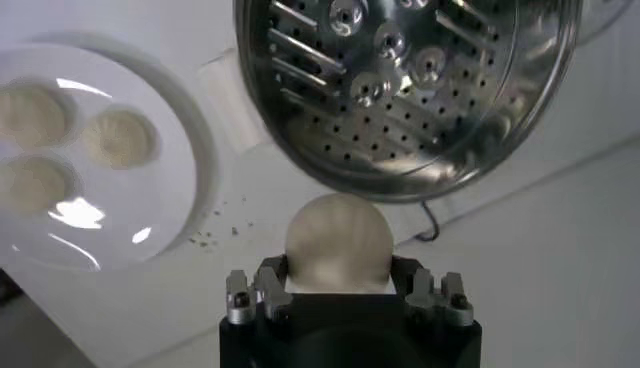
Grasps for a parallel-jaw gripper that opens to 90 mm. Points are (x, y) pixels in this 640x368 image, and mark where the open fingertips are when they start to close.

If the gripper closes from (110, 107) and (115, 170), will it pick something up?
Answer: Yes

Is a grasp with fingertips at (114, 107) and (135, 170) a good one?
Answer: Yes

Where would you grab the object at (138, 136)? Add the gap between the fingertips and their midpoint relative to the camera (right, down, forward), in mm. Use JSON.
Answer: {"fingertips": [[98, 109], [137, 168]], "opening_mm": 90, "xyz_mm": [-280, -66, 451]}

